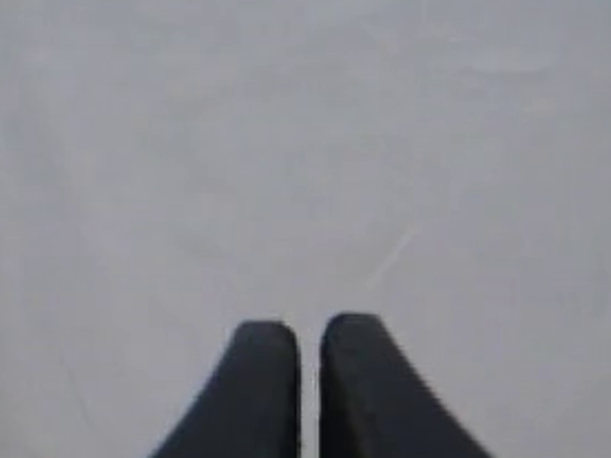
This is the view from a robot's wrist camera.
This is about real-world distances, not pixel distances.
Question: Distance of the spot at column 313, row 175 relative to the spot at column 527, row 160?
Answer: 13.8 cm

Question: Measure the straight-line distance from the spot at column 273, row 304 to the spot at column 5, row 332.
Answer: 17.6 cm

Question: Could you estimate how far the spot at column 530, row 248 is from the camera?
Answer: 71.4 cm

